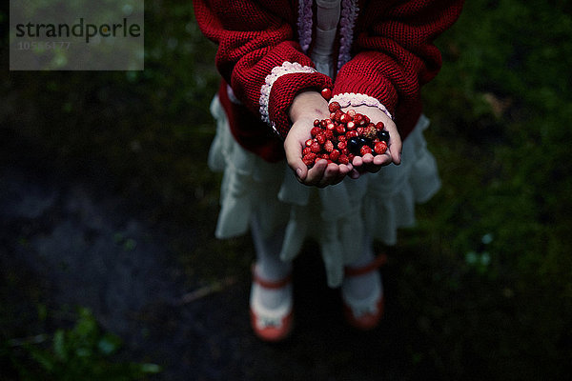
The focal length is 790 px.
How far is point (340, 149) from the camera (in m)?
0.87
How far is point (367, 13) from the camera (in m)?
0.94
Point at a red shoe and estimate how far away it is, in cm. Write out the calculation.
Pixel: (271, 316)
Endpoints: (254, 266), (275, 341)
Span in pixels = √((275 - 254)² + (341 - 266)²) = 78 px
Actual span ≈ 13.6 cm
Depth = focal length × actual span / span in pixels = 790 × 13.6 / 78 = 137.7 cm
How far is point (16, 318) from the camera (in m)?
1.39
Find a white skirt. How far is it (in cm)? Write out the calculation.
Pixel: (319, 205)
Endpoints: (220, 193), (428, 199)
Span in pixels = √((428 - 220)² + (199 - 193)²) = 208 px
Actual span ≈ 30.3 cm
Depth = focal length × actual span / span in pixels = 790 × 30.3 / 208 = 115.1 cm
